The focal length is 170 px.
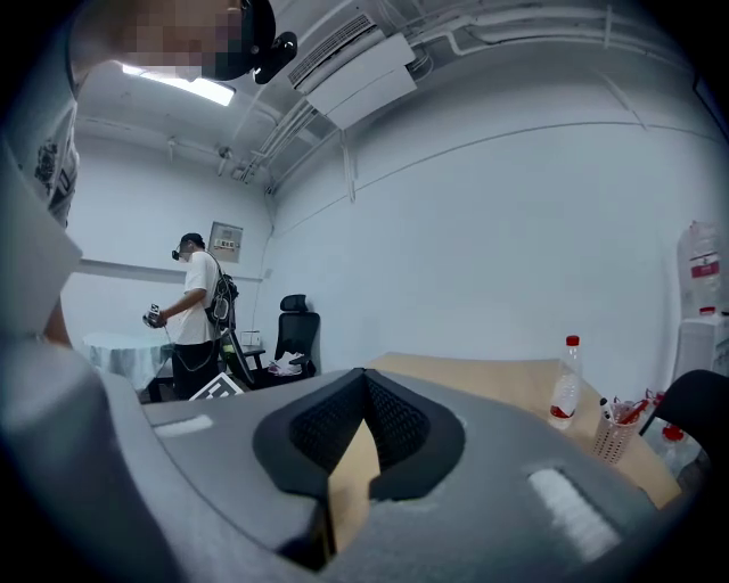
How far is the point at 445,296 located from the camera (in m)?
0.933

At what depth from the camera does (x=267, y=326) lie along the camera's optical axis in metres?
2.113

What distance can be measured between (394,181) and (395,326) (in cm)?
106.1

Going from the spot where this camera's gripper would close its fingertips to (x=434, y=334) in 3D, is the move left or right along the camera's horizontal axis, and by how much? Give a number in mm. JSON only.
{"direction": "right", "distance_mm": 408}

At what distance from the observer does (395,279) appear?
113.6 centimetres

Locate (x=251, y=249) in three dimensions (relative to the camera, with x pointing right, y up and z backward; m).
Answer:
(-1.621, 0.528, -2.149)

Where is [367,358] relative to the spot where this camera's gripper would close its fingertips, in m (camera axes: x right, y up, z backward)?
(0.016, -0.473, -1.119)

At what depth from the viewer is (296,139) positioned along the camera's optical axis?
5.513ft

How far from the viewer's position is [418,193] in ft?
3.496

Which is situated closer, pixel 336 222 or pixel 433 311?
pixel 433 311

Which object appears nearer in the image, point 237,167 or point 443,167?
point 443,167

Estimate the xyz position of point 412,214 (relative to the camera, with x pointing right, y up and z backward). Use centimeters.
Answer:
(31.4, 48.8, -108.5)

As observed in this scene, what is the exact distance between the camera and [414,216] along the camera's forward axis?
3.539ft

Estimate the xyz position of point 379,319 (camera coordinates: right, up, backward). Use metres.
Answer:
(0.096, -0.224, -1.185)

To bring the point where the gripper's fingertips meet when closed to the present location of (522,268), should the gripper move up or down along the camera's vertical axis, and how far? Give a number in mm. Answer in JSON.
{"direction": "up", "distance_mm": 150}

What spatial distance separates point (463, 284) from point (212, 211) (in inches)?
112.58

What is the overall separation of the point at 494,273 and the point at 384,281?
68.1 centimetres

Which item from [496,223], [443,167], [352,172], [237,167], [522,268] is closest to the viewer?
[522,268]

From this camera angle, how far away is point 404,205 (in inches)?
44.23

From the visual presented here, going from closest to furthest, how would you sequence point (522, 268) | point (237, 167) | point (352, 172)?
point (522, 268) < point (352, 172) < point (237, 167)

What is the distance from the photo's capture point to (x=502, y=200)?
752 millimetres

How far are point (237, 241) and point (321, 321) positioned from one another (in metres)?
1.698

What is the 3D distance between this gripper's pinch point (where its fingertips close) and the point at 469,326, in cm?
94.0

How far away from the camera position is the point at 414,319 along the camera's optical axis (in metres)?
1.037

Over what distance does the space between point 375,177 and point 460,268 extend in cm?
101.6

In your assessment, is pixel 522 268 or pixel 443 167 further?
pixel 443 167

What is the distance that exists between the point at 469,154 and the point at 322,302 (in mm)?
1621
